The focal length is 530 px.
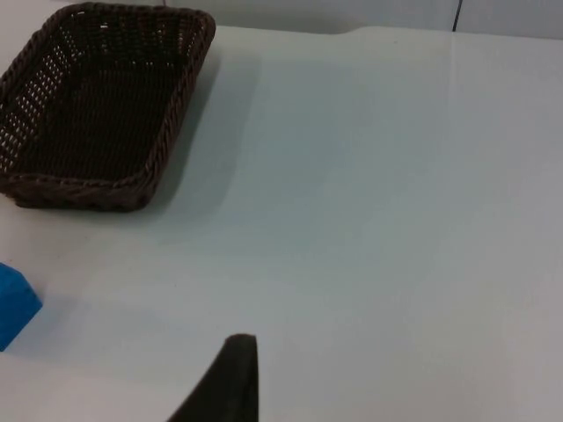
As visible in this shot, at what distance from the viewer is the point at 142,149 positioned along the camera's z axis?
56.6 cm

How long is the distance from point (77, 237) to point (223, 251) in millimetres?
137

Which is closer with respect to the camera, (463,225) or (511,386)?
(511,386)

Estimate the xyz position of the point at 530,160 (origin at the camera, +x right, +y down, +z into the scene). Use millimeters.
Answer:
(256, -67, 554)

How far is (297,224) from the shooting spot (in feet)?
1.65

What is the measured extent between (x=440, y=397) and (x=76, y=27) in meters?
0.56

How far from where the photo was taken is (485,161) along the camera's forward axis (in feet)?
1.82

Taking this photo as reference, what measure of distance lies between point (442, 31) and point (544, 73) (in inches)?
5.63

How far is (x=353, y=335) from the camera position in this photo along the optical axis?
426 millimetres

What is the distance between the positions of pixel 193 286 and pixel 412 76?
0.38 metres

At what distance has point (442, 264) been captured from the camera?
470mm

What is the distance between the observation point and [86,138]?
1.894 ft

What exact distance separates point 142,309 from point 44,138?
0.821 ft

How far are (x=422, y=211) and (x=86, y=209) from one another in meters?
0.32

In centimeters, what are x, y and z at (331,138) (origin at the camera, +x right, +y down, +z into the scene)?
(5.5, -9.6, 58.3)

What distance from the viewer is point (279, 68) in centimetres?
67.0

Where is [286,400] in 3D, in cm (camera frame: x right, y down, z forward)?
(0.4, 12.8, 39.3)

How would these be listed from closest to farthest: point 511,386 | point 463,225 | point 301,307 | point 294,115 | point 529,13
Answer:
point 511,386 < point 301,307 < point 463,225 < point 294,115 < point 529,13

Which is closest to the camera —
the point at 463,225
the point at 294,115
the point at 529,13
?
the point at 463,225

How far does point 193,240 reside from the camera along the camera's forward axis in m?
0.49

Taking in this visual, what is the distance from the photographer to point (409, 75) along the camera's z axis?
2.147ft

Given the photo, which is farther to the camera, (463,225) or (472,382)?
(463,225)

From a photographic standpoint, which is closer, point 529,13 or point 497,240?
point 497,240
